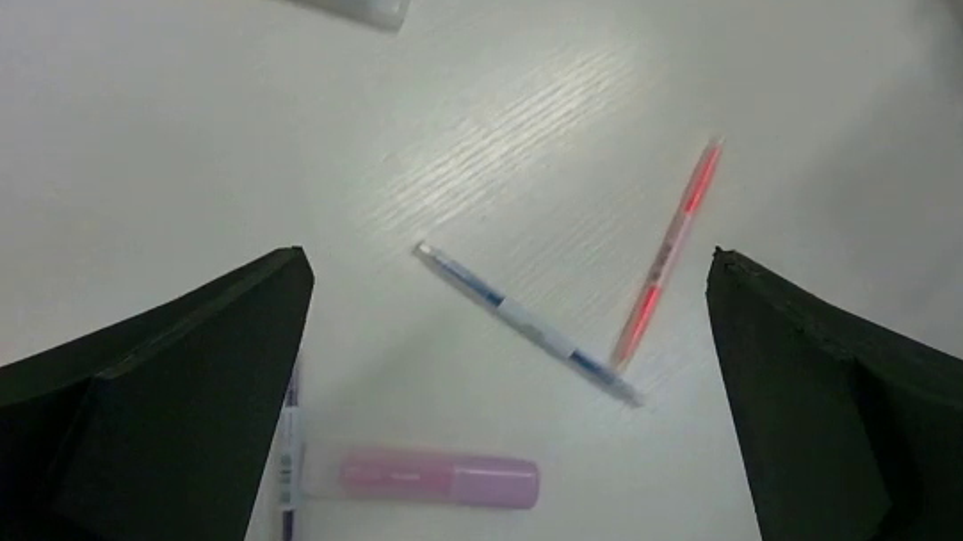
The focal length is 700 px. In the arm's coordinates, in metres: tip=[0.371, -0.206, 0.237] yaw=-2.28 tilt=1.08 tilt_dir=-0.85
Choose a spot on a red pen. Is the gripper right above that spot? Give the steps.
Red pen: at (702, 177)
Spot straight below the gripper: (412, 294)
Error right in the image ≈ 0.170 m
Error up in the image ≈ 0.069 m
Image right, in the arm's axes = (cos(yaw), sin(yaw)) = (cos(-2.28), sin(-2.28)) = (-0.651, -0.759)
Image up, in the arm's axes = (-sin(yaw), cos(yaw)) = (0.759, -0.651)
Move = error right * image right + error up * image up = 0.170 * (-0.651, -0.759) + 0.069 * (0.759, -0.651) = (-0.058, -0.174) m
New position = tip + move = (0.371, -0.206) + (-0.058, -0.174) = (0.313, -0.380) m
Length of the move = sqrt((-0.058)^2 + (-0.174)^2) = 0.183 m
Lined up (within 0.02 m)? 0.183 >= 0.02, so no
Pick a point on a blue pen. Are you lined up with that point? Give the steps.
Blue pen: at (453, 271)
Spot straight below the gripper: (412, 294)
Error right in the image ≈ 0.020 m
Error up in the image ≈ 0.012 m
Image right, in the arm's axes = (cos(yaw), sin(yaw)) = (cos(-2.28), sin(-2.28)) = (-0.651, -0.759)
Image up, in the arm's axes = (-sin(yaw), cos(yaw)) = (0.759, -0.651)
Move = error right * image right + error up * image up = 0.020 * (-0.651, -0.759) + 0.012 * (0.759, -0.651) = (-0.004, -0.023) m
New position = tip + move = (0.371, -0.206) + (-0.004, -0.023) = (0.367, -0.229) m
Length of the move = sqrt((-0.004)^2 + (-0.023)^2) = 0.023 m
Lined up (within 0.02 m)? 0.023 >= 0.02, so no
